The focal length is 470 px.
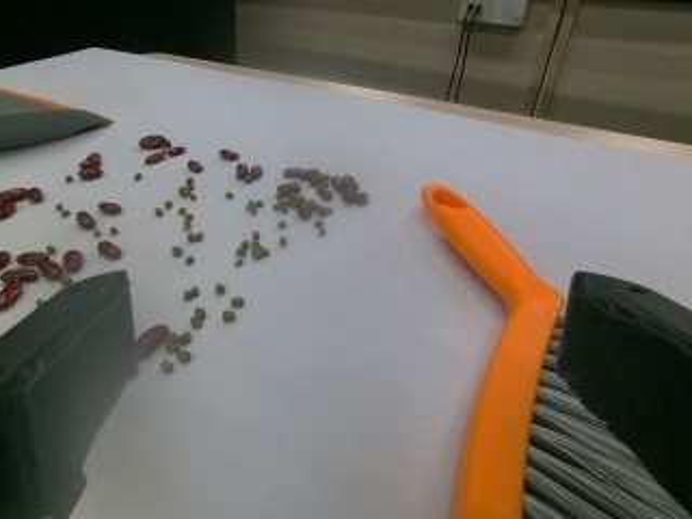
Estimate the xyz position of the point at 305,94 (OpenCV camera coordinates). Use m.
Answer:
(-0.040, -0.163, 0.459)

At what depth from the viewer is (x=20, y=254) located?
0.220 metres

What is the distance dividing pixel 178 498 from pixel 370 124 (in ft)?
1.075

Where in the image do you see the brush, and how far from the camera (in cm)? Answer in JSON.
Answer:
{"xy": [494, 357], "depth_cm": 17.2}

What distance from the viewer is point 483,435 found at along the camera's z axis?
5.73 inches

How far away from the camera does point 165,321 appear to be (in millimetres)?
190

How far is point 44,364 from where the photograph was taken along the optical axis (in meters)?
0.060

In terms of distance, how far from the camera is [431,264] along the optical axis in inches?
9.32

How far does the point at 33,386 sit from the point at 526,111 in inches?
60.95

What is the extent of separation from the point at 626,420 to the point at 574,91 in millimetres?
1490

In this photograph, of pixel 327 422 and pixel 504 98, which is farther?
pixel 504 98

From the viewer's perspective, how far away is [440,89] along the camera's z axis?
4.827ft

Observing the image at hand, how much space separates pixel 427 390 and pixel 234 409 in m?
0.068

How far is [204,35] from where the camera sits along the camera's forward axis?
126.9cm

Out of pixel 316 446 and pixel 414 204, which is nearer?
pixel 316 446

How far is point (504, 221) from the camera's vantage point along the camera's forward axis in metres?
0.277

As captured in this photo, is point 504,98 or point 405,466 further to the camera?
point 504,98

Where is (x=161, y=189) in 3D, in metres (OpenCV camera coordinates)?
(-0.116, -0.044, 0.285)
